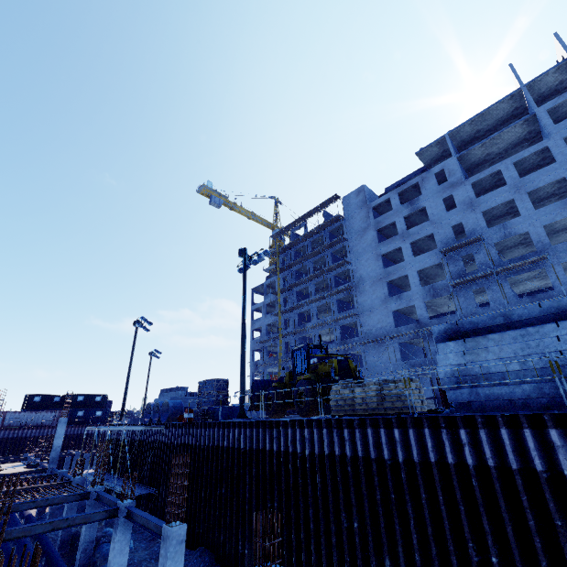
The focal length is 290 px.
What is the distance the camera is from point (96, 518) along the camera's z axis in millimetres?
12526

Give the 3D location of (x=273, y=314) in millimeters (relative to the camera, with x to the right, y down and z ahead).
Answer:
(-1701, 5378, 50179)

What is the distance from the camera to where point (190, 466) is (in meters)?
17.8

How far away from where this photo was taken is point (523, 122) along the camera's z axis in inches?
1258

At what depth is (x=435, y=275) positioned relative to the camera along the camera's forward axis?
38.1 metres

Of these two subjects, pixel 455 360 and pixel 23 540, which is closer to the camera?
pixel 455 360

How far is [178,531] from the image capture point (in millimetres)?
9968

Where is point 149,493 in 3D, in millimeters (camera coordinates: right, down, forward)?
(-9470, 14886, 20540)

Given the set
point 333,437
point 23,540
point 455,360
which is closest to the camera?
point 455,360

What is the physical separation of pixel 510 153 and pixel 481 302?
60.1ft

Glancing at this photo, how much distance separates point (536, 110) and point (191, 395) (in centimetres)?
4706

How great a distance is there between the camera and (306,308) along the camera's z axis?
47328mm

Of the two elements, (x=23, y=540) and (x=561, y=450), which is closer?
(x=561, y=450)

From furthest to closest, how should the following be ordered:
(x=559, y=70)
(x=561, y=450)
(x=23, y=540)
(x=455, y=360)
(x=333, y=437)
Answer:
(x=559, y=70)
(x=23, y=540)
(x=333, y=437)
(x=455, y=360)
(x=561, y=450)

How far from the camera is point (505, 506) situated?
7.31 m

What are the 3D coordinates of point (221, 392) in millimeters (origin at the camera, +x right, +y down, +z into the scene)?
(-4292, 7546, 20132)

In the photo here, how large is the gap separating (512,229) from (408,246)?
34.5 feet

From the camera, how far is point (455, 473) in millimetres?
8208

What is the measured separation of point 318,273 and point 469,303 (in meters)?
20.9

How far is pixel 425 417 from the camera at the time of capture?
9.13 meters

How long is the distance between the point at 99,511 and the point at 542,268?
3669 cm

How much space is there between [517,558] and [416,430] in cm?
330

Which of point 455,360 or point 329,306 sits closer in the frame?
point 455,360
